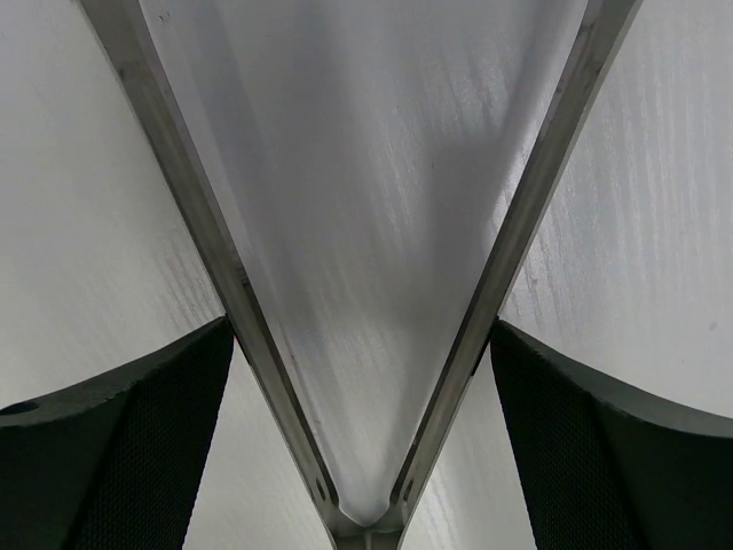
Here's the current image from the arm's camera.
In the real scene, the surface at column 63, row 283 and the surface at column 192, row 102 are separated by 7.5 cm, point to point.
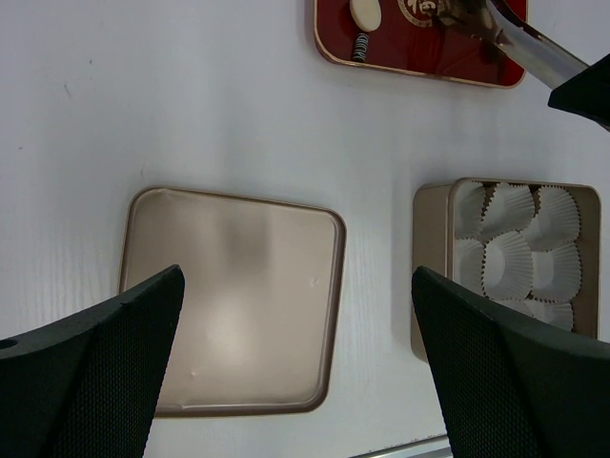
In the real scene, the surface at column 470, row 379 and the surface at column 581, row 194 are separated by 38.6 cm, point to point.
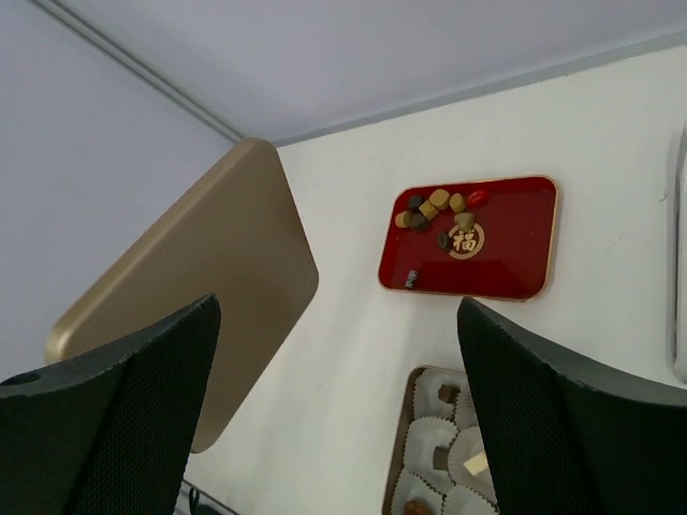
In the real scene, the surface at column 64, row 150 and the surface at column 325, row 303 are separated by 53.4 cm, point to point.
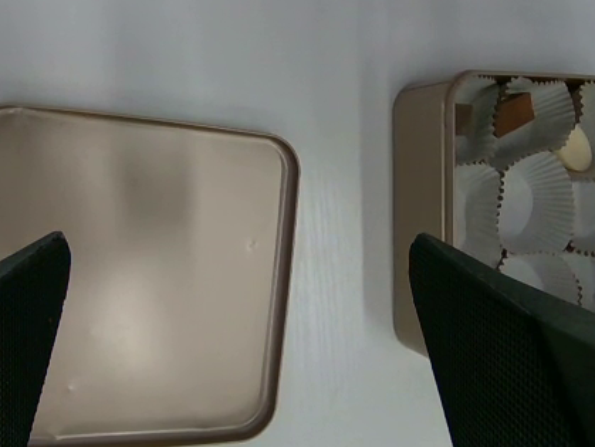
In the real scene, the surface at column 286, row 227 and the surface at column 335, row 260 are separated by 4.2 cm, point to point.
